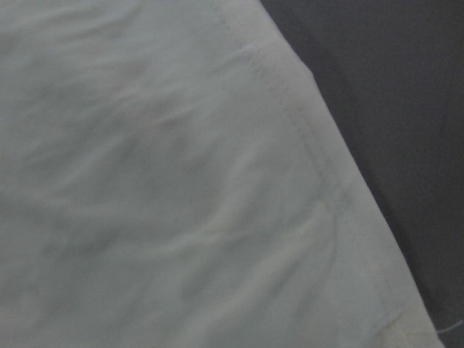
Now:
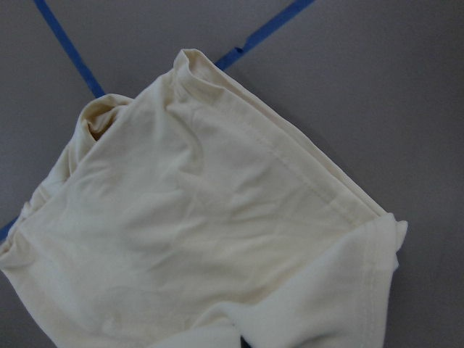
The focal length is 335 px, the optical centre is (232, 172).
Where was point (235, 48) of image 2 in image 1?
out of view
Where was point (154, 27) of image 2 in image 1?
out of view
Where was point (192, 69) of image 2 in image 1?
out of view
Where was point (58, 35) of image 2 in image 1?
out of view
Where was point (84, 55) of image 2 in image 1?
out of view
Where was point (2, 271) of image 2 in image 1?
out of view
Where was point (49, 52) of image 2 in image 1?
out of view
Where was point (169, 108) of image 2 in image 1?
out of view
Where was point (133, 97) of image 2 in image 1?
out of view
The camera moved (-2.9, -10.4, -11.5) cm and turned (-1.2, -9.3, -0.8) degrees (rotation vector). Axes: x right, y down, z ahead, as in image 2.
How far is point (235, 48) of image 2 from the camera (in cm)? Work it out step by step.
Match in image 1: out of view, so can't triangulate
Estimated depth ≈ 28.2 cm
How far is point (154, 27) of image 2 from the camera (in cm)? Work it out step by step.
Match in image 1: out of view, so can't triangulate
Estimated depth ≈ 29.8 cm
